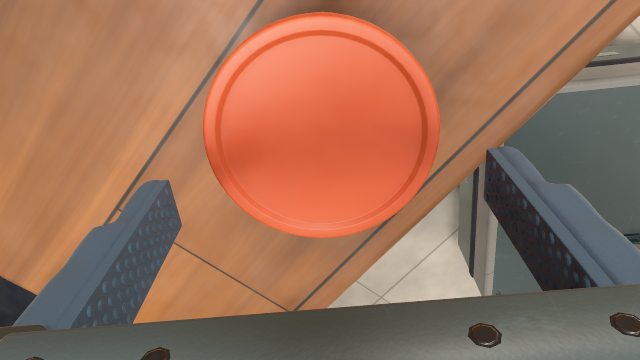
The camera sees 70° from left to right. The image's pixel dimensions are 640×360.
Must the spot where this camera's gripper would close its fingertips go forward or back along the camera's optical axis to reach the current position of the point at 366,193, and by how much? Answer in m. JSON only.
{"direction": "forward", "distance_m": 0.030}

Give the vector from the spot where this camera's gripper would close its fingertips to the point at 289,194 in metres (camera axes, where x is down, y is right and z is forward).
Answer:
(0.003, -0.016, 0.031)

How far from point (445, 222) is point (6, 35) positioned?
1.105 m

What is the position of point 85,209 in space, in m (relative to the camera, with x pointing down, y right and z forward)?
(0.019, -0.150, 0.291)

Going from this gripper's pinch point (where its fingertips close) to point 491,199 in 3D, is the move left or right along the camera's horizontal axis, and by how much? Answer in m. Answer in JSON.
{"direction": "right", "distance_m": 0.055}

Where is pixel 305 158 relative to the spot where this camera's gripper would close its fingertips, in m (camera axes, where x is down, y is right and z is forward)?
(-0.012, -0.009, 0.023)

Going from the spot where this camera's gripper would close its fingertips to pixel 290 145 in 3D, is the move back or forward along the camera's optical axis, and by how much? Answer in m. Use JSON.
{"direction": "forward", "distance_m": 0.020}

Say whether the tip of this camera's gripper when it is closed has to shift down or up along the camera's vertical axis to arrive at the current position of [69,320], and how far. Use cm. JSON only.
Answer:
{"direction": "down", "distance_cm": 2.8}

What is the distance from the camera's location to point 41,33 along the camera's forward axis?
0.241 metres

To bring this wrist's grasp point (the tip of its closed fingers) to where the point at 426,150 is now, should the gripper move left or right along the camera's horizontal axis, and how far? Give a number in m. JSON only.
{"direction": "right", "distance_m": 0.040}

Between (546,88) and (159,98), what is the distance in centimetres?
21.6

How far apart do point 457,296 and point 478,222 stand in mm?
420

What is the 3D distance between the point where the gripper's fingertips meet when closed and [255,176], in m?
0.040

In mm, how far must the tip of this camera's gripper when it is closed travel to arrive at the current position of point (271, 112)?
39

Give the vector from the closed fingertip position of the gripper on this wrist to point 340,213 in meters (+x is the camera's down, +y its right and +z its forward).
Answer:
(0.012, 0.006, 0.035)

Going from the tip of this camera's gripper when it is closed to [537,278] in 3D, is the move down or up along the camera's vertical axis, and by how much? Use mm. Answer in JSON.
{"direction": "down", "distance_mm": 23}

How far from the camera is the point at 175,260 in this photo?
1.012ft

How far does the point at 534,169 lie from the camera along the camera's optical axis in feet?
0.455

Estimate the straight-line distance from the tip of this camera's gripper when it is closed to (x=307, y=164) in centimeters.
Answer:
2.7

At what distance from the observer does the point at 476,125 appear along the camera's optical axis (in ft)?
0.862
